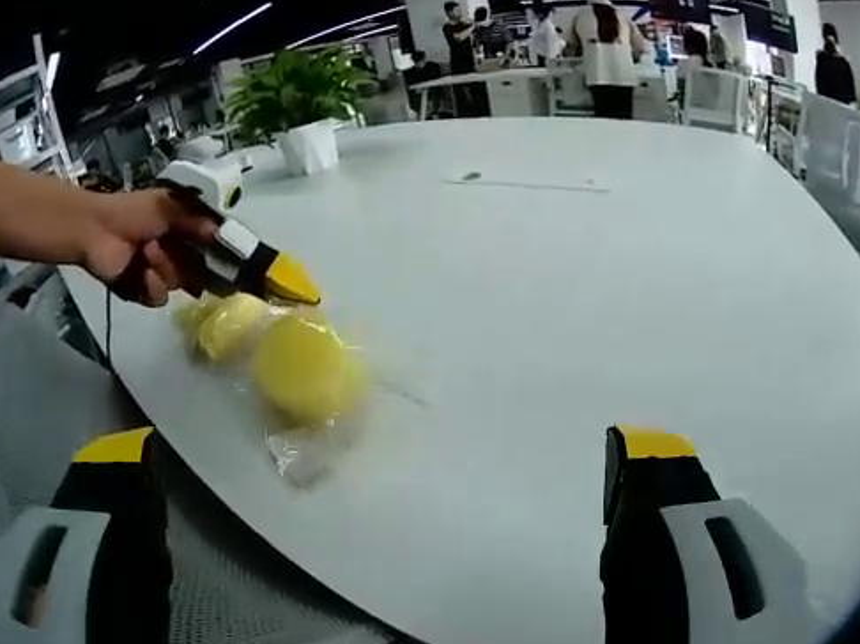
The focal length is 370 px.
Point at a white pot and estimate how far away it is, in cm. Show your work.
Location: (308, 145)
Endpoints: (286, 155), (336, 142)
Span in pixels = sqrt((336 - 286)^2 + (155 - 142)^2) = 52 px
Physical span: about 12.8 cm
Depth = focal length * physical span / span in pixels = 370 * 12.8 / 52 = 91.1 cm
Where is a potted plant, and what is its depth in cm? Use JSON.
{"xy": [289, 105], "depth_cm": 73.7}
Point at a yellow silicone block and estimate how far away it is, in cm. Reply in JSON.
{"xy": [308, 375], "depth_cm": 25.3}
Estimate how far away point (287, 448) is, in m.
0.244
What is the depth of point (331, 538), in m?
0.178
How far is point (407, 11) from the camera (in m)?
4.862
